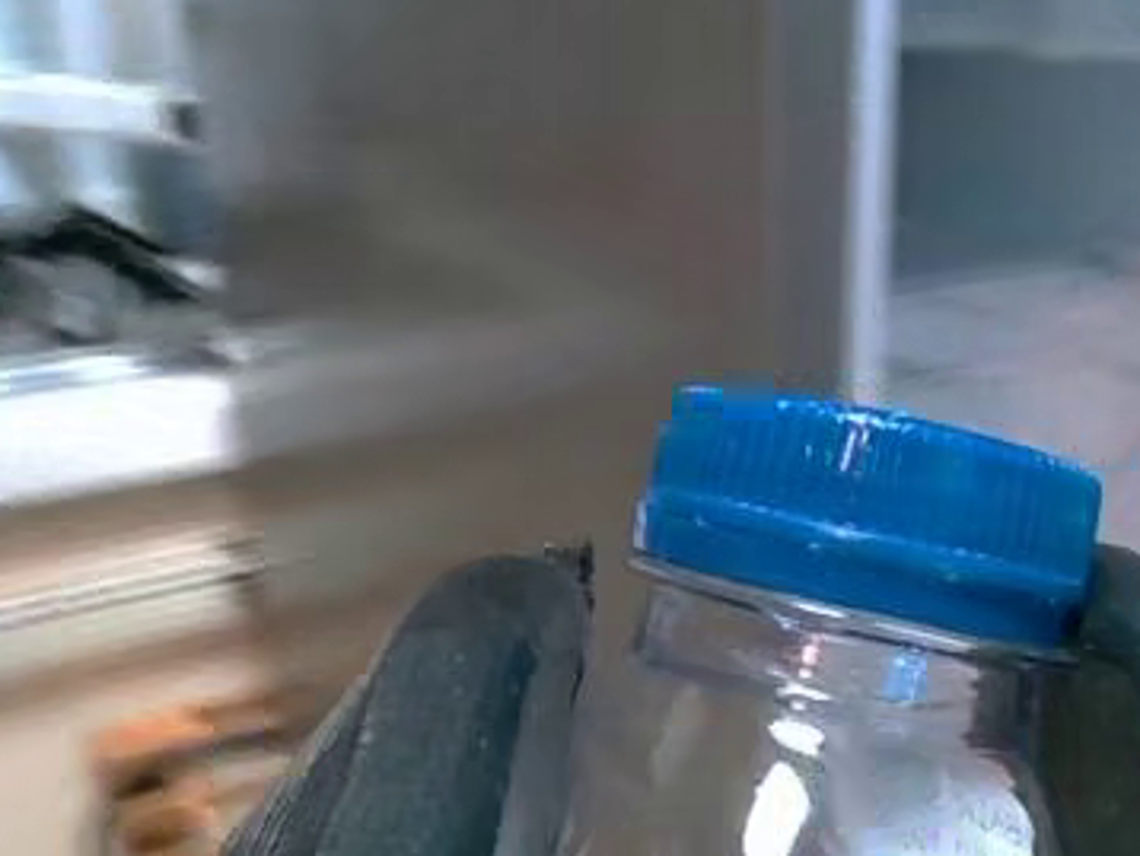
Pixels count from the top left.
Measured along its longest side, the blue cap is about 0.030 meters.
Looking through the camera, the blue cap is about 0.084 meters away.
Edge to edge, the blue cap spans 0.013 meters.
